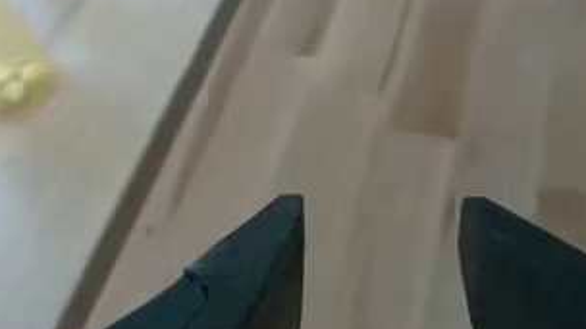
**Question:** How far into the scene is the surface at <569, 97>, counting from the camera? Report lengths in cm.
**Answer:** 32.7 centimetres

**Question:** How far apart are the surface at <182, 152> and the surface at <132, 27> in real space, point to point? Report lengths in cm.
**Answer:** 16.1 centimetres

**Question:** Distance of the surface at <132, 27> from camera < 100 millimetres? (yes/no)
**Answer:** no

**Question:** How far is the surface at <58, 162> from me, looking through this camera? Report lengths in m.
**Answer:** 0.173 metres

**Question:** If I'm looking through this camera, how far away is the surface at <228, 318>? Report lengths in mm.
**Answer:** 65 millimetres

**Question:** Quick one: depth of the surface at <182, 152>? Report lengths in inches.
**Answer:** 13.9 inches

